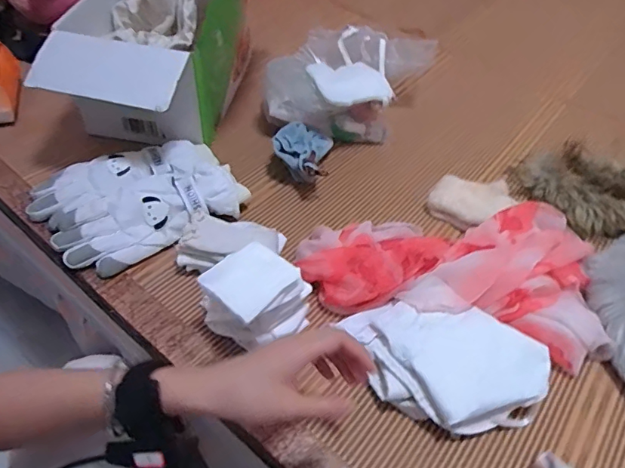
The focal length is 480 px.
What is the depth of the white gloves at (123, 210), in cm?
67.0
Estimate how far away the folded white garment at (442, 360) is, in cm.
53.1
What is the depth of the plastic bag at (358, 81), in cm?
85.1
